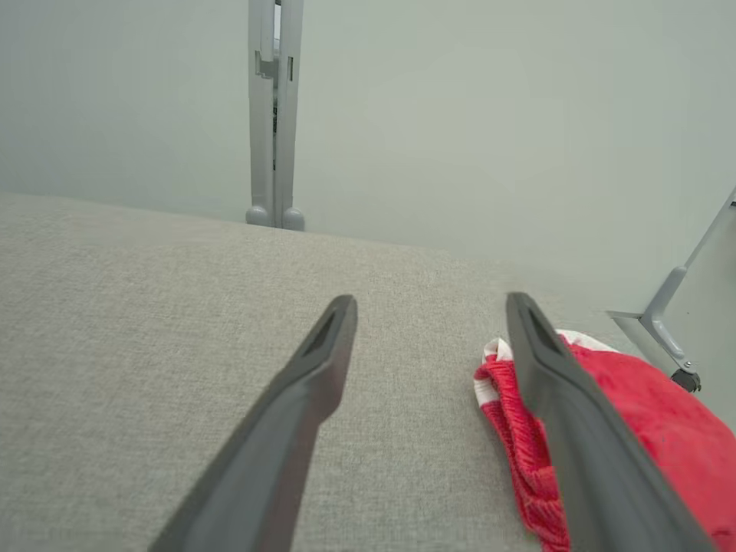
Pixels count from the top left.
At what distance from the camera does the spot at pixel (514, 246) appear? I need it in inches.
31.9 inches
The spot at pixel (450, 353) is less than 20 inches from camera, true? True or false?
true
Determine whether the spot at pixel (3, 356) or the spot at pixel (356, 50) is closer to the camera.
the spot at pixel (3, 356)
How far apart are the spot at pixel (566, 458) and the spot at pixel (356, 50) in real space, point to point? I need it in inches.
26.5 inches
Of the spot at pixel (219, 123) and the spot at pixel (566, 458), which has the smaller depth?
the spot at pixel (566, 458)
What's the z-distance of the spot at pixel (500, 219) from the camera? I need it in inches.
30.4 inches
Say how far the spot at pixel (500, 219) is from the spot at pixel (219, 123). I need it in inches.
21.9 inches
